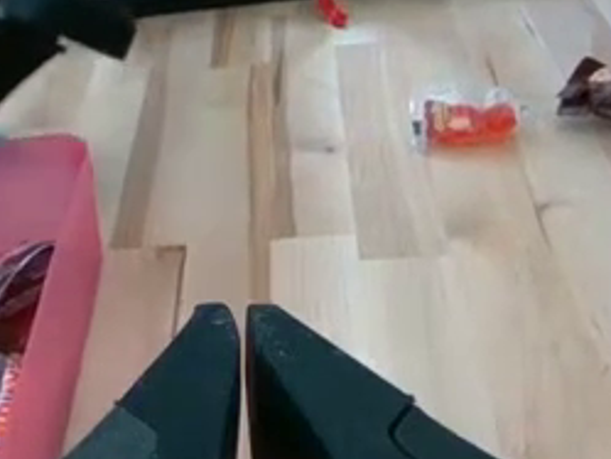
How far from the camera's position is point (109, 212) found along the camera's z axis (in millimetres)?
444

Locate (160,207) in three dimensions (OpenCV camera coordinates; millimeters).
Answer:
(-83, -13, 445)

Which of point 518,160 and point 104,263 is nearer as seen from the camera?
point 104,263

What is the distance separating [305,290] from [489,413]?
0.331 feet

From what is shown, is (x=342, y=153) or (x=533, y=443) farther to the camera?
(x=342, y=153)

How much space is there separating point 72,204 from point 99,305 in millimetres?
62

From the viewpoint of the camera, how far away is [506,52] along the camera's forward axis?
54.2 cm

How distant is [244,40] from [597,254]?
302 mm

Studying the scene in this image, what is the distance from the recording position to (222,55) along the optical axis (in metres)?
0.573

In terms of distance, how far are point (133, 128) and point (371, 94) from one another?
154 mm

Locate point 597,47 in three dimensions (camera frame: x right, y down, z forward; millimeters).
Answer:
(181, -116, 537)

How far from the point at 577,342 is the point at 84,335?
21.6 centimetres

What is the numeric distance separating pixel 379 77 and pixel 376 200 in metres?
0.127

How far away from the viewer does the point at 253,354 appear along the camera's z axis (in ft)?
0.301

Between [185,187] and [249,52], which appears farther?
[249,52]

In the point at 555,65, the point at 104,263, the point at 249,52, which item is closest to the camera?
the point at 104,263

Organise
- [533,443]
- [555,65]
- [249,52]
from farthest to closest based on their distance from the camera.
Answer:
[249,52], [555,65], [533,443]

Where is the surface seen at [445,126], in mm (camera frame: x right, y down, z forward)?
(76, -59, 466)

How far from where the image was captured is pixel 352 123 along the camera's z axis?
49.3cm

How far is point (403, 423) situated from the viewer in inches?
2.91

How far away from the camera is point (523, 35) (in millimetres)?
556

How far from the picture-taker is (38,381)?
29.0cm

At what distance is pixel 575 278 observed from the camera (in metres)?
0.384
